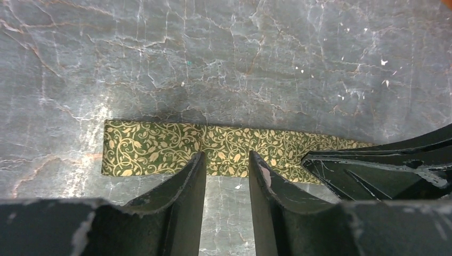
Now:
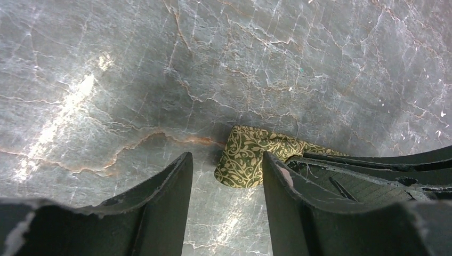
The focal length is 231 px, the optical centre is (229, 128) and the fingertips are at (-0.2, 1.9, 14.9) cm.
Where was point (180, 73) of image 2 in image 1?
[57, 100]
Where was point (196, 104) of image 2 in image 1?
[84, 123]
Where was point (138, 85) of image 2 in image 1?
[17, 121]
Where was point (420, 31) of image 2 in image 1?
out of view
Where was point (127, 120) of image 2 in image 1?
[16, 155]
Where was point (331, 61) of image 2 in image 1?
[221, 45]
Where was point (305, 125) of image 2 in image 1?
[213, 114]
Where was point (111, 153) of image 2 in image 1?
[9, 189]
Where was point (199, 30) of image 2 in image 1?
[63, 57]
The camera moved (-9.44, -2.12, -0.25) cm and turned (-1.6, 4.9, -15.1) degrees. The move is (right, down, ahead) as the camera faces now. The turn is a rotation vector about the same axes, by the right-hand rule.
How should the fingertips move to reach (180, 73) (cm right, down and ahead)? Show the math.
Match in image 1: (57, 100)
Lens distortion: small
With the camera's turn undone = (57, 100) rotated by (1.6, -4.9, 15.1) degrees = (39, 41)
Disparity in x = 39 − 180 = -141 px
Pixels from centre = 39 − 229 = -190 px
Depth = (focal length × move right − pixels from centre × move ahead) / disparity = (231 × (-9.44) − (-190) × (-0.25)) / (-141) = (-2180.64 − 47.5) / (-141) = -2228.14 / (-141) = 15.8 cm
Right of the camera = (x − centre x) × depth / focal length = (180 − 229) × 15.8 / 231 = -3.4 cm
Down from the camera = (y − centre y) × depth / focal length = (73 − 128) × 15.8 / 231 = -3.8 cm
Offset = (right, down, depth) − fingertips = (-3.4, -3.8, 15.8) − (-0.2, 1.9, 14.9) = (-3.2, -5.7, 0.9) cm
Between the fingers? no
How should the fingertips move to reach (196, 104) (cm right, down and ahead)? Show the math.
Match in image 1: (84, 123)
Lens distortion: small
With the camera's turn undone = (84, 123) rotated by (1.6, -4.9, 15.1) degrees = (62, 73)
Disparity in x = 62 − 196 = -134 px
Pixels from centre = 62 − 229 = -167 px
Depth = (focal length × move right − pixels from centre × move ahead) / disparity = (231 × (-9.44) − (-167) × (-0.25)) / (-134) = (-2180.64 − 41.75) / (-134) = -2222.39 / (-134) = 16.6 cm
Right of the camera = (x − centre x) × depth / focal length = (196 − 229) × 16.6 / 231 = -2.4 cm
Down from the camera = (y − centre y) × depth / focal length = (104 − 128) × 16.6 / 231 = -1.7 cm
Offset = (right, down, depth) − fingertips = (-2.4, -1.7, 16.6) − (-0.2, 1.9, 14.9) = (-2.2, -3.6, 1.7) cm
Between the fingers? no
